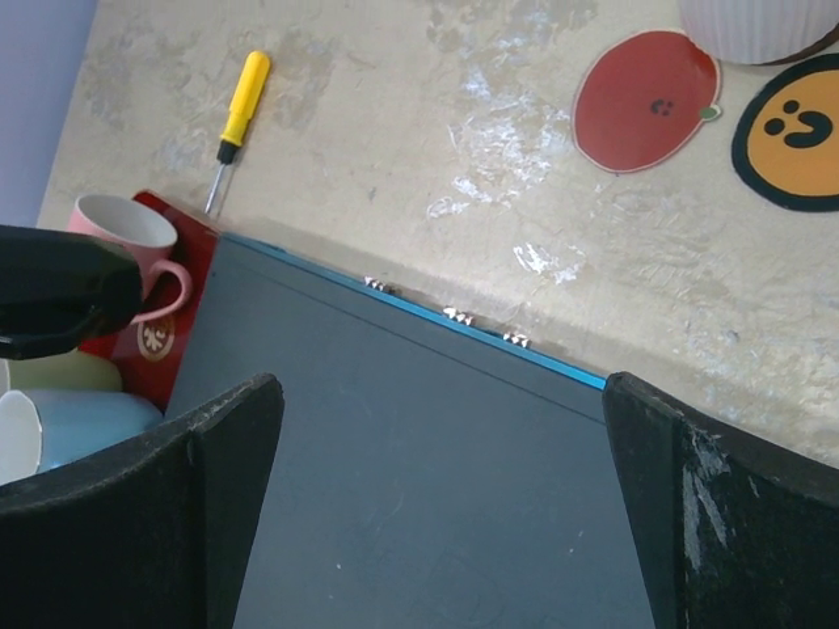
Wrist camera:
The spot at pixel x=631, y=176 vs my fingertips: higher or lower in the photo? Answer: Higher.
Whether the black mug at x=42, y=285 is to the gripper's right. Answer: No.
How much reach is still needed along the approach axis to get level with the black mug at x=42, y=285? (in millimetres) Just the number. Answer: 161
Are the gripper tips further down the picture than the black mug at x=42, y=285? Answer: Yes.
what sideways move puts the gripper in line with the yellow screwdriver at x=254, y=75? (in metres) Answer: left 0.164
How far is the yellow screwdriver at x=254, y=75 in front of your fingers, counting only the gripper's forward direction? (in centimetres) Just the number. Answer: 38.8
